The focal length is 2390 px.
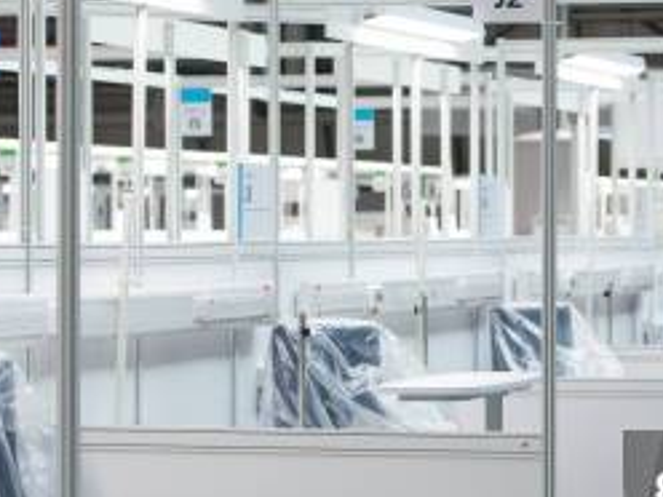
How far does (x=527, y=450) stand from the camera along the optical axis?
19.6ft

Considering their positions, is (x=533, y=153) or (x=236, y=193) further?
(x=533, y=153)

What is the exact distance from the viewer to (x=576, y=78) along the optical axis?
11.7m

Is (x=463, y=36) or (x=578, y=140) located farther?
(x=578, y=140)

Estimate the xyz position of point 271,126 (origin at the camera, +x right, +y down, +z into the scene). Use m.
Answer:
(-0.23, -0.47, 9.26)

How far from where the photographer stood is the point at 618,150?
15.2 meters

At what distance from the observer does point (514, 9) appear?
6163mm

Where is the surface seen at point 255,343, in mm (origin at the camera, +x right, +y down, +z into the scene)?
(-288, 360, 9097)

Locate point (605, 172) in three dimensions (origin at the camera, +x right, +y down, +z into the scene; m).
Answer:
(3.26, -0.91, 28.39)

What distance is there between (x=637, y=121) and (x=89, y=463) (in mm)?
9459

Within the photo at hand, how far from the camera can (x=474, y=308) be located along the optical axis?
1145cm

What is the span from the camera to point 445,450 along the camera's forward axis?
6000mm

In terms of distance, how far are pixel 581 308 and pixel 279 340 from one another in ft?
17.0

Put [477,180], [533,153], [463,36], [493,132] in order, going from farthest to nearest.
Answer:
[533,153], [493,132], [477,180], [463,36]

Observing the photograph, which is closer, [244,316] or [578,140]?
[244,316]

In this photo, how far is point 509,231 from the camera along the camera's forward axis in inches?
460

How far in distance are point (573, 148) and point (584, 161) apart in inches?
30.6

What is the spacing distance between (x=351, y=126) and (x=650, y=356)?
1667 millimetres

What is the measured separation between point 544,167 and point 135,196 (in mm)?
2496

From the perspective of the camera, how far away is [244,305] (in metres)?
8.57

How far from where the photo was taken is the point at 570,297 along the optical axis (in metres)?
12.8

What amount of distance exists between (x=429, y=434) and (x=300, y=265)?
3593mm

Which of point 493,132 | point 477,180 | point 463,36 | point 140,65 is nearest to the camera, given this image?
point 140,65
